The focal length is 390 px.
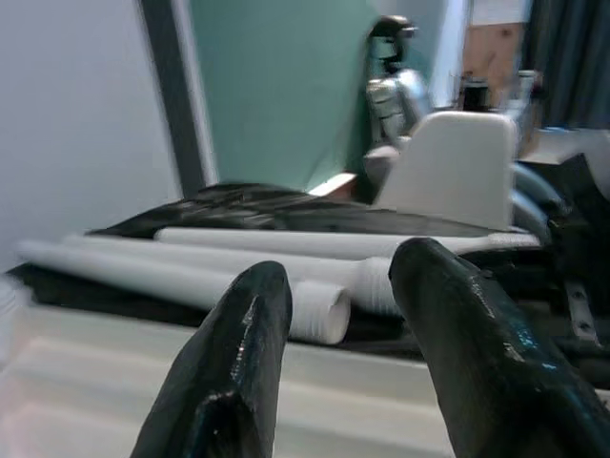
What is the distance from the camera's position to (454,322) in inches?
2.77

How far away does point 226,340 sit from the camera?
0.214 feet

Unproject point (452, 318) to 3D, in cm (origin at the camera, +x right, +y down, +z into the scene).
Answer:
(2.6, 1.6, 7.1)

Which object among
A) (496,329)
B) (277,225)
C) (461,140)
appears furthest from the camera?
(461,140)

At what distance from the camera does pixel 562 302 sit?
22.3cm

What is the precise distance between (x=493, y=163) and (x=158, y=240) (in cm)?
72.1

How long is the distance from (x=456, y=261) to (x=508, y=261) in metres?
0.193

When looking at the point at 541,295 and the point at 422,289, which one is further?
the point at 541,295

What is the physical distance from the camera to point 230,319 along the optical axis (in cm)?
6.9

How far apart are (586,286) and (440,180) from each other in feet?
2.176

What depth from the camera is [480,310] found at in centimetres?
6.6

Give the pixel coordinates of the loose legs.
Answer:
(305, 297)

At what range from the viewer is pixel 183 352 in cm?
6.8

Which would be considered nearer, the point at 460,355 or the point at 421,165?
the point at 460,355

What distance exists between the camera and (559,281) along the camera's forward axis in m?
0.223

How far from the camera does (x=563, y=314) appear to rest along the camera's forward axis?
221mm

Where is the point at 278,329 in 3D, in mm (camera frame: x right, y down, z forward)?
(-6, 21, 81)

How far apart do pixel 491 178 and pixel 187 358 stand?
0.870 metres
